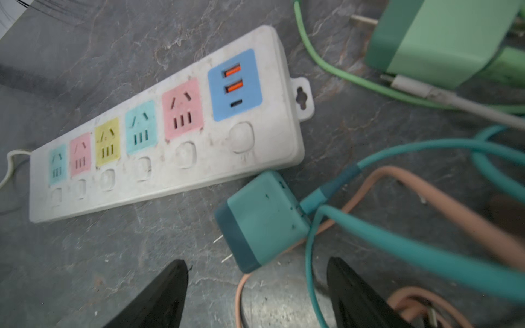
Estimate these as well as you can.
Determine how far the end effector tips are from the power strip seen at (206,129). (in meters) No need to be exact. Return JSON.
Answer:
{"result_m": 0.08}
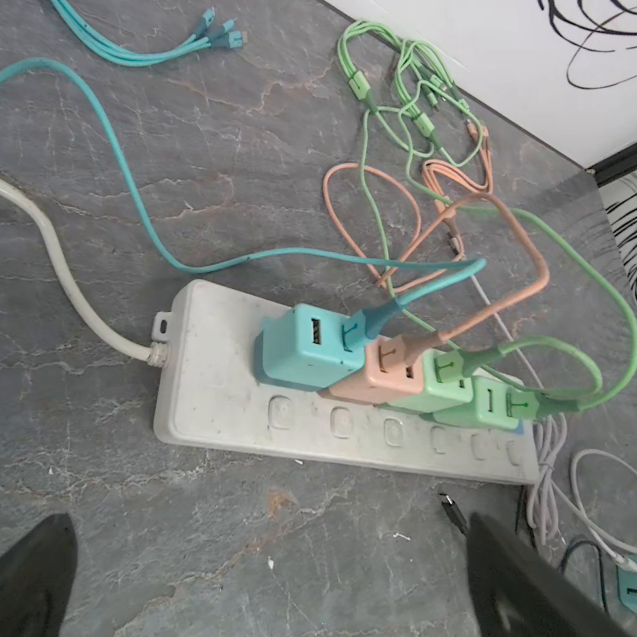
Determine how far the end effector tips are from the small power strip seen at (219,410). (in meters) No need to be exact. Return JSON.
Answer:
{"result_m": 0.12}
